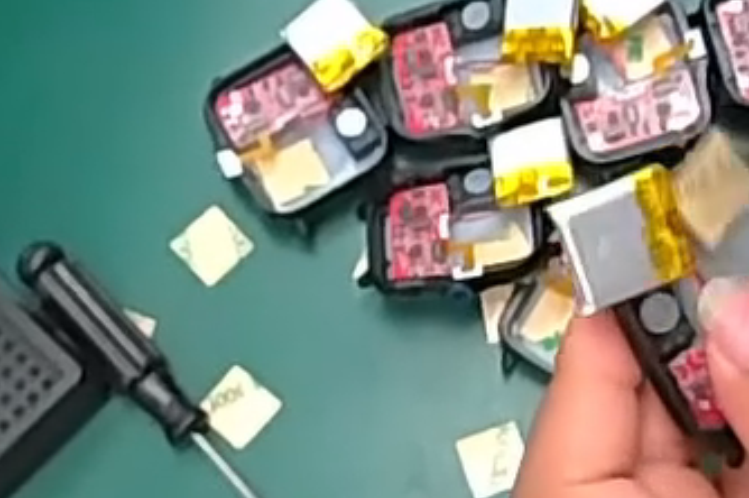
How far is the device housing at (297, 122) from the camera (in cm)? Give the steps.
Endpoints: (225, 179), (365, 91)
Physical size ≈ 4.1 cm
Size in the image = √((365 - 225)² + (179 - 91)²) = 165 px
Focal length ≈ 1380 px
Distance from the camera = focal length × physical size / size in the image = 1380 × 4.1 / 165 = 34.3 cm
